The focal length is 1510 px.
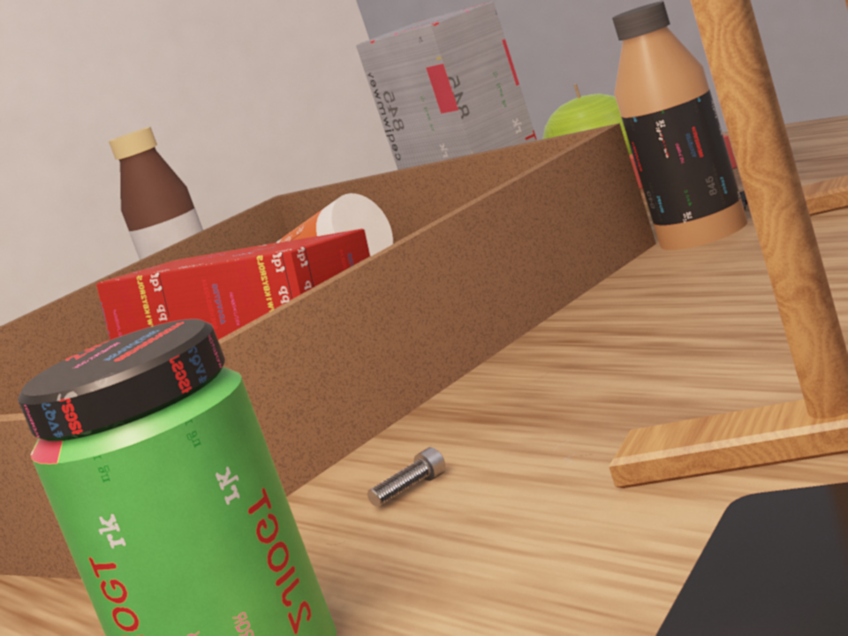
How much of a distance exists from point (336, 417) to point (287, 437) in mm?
32

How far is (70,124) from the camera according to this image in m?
1.316

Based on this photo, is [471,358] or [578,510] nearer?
[578,510]

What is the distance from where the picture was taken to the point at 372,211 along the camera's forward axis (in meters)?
0.902

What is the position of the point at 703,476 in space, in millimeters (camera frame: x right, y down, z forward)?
(98, 56, 531)

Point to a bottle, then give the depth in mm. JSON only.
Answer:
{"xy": [674, 133], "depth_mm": 834}

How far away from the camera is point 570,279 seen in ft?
2.702

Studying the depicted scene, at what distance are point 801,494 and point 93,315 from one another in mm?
577

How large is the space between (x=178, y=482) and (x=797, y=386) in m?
0.261

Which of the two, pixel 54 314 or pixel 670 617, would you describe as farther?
pixel 54 314

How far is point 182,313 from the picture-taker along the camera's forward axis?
2.475 feet

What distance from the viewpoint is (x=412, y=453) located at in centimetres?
66.2

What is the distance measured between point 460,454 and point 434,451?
0.025m

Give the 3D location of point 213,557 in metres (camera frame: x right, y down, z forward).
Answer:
(-0.063, 0.071, 0.448)

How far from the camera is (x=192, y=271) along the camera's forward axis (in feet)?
2.444

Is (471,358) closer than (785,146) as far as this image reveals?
No

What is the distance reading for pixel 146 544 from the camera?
44.3cm

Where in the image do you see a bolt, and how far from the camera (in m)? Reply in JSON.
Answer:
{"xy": [409, 476], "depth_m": 0.611}

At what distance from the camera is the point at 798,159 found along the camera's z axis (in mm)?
983
